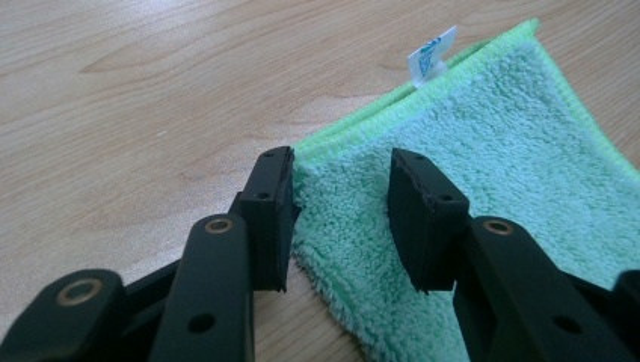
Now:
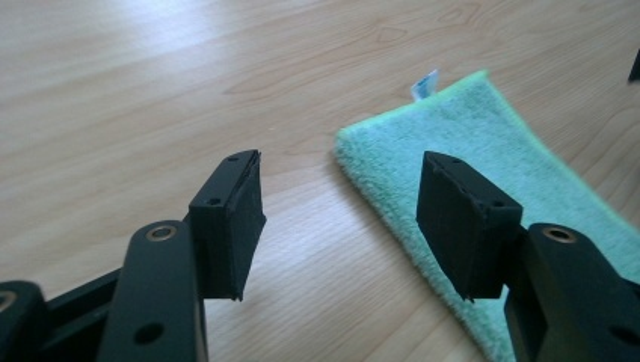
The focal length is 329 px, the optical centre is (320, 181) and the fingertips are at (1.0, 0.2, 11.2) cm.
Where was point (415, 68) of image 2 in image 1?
[409, 18]
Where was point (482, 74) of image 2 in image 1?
[529, 29]
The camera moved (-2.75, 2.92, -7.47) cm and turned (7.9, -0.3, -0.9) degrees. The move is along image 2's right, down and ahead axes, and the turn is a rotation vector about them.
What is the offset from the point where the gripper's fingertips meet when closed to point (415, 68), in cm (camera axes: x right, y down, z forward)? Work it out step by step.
In image 1: (409, 18)
Lens distortion: small
With the camera's turn undone = (409, 18) rotated by (-7.9, 0.3, 0.9) degrees = (408, 72)
Parallax in x = 408 - 415 = -7 px, too small to triangulate
Depth ≈ 24.0 cm
Right of the camera = (x - centre x) × depth / focal length = (415 - 320) × 24.0 / 329 = 6.9 cm
Down from the camera = (y - centre y) × depth / focal length = (68 - 181) × 24.0 / 329 = -8.2 cm
From the fingertips = (right, down, depth) - fingertips = (6.9, -8.2, 24.0) - (1.0, 0.2, 11.2) = (5.9, -8.4, 12.8) cm
Between the fingers? no
